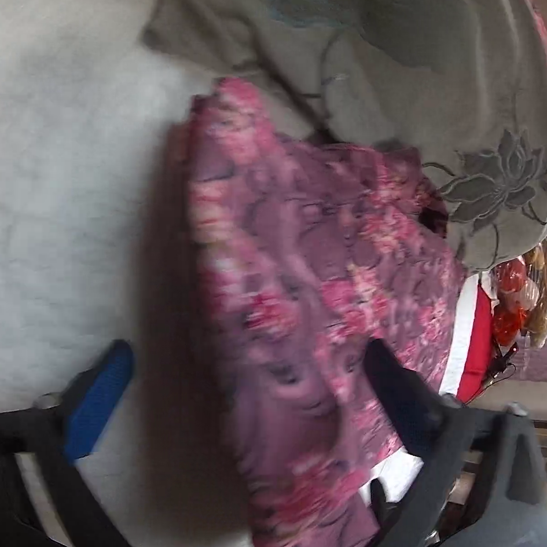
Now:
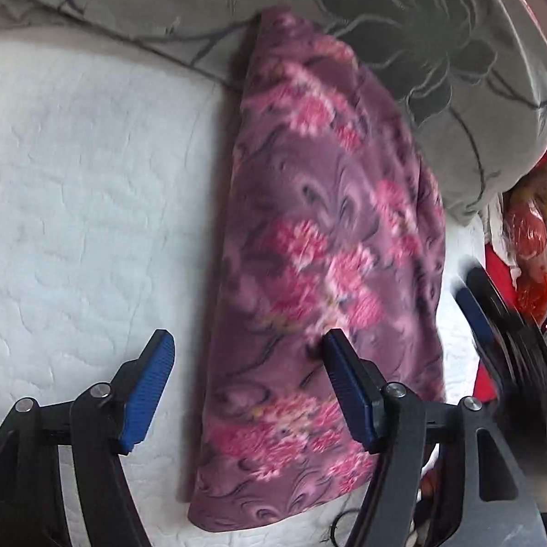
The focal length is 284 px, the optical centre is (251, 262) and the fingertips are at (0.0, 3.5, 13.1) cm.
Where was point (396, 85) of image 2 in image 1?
[473, 211]
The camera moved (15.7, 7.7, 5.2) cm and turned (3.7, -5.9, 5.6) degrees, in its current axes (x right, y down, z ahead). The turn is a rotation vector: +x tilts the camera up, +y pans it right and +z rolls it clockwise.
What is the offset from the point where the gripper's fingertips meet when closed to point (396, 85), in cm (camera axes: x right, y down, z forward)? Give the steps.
In image 1: (473, 211)
Lens distortion: too large to triangulate
Estimated depth ≈ 17.9 cm
Right of the camera ≈ 12.0 cm
Down from the camera ≈ -14.7 cm
From the fingertips = (right, down, depth) - fingertips = (12.0, -14.7, 17.9) - (0.0, 3.5, 13.1) = (12.0, -18.2, 4.8) cm
Would closing now pinch that exact spot? no
